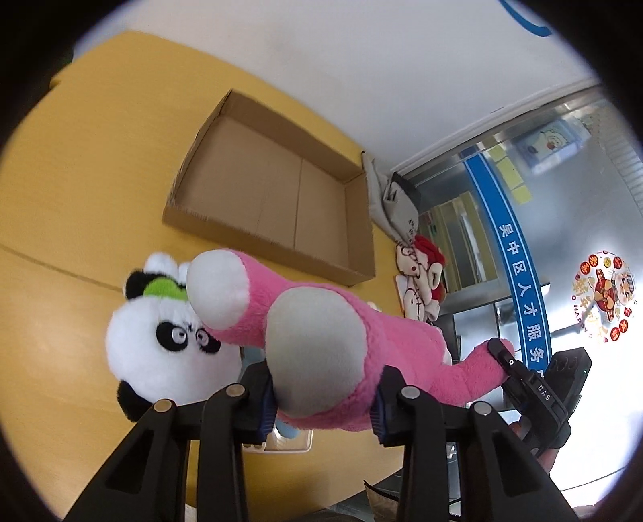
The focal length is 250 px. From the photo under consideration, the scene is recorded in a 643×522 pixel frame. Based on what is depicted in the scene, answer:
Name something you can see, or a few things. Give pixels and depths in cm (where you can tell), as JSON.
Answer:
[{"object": "large pink plush bear", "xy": [374, 333], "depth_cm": 10.2}, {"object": "yellow table", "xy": [80, 201]}, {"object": "glass wall", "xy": [563, 201]}, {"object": "panda plush", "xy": [161, 341]}]

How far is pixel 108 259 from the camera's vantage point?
9.84 inches

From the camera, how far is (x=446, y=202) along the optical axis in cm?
87.2

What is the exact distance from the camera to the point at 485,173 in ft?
2.428

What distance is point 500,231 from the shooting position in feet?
2.238

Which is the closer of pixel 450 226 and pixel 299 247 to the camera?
pixel 299 247

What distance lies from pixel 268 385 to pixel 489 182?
992 mm

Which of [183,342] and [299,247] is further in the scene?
[299,247]

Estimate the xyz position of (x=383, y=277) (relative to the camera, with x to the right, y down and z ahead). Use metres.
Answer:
(0.179, 0.017, 0.689)

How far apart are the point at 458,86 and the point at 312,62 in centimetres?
48.6

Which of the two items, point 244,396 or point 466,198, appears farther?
point 466,198

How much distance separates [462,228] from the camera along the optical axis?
0.810 meters

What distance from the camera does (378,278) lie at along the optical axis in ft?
2.192

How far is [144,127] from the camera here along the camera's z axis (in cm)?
32.4

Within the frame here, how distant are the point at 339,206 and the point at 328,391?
1.916 ft

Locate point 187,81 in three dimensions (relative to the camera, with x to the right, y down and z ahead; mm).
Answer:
(-335, -479, 415)

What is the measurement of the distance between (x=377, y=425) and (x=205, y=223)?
0.324 meters

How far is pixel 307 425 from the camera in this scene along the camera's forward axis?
94 millimetres
